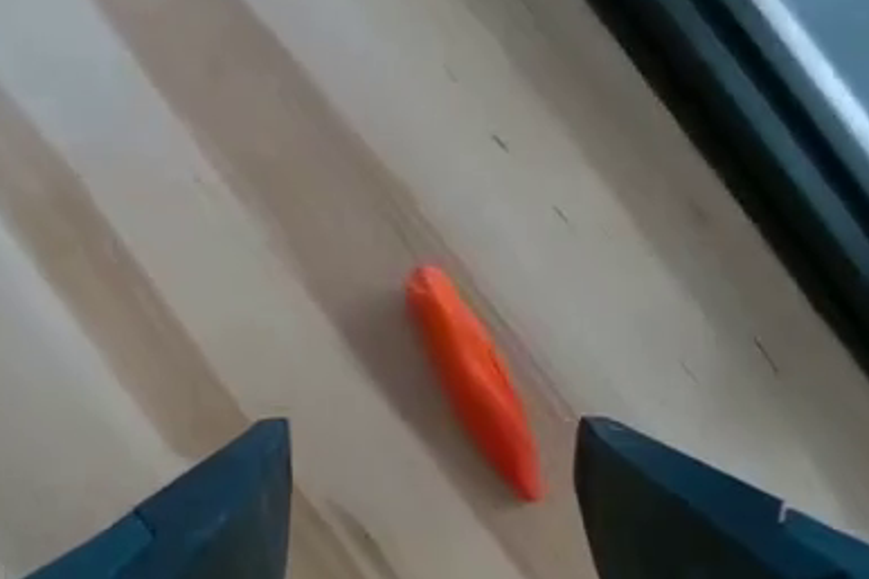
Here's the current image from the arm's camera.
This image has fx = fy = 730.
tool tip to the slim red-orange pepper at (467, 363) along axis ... 5.0 centimeters.
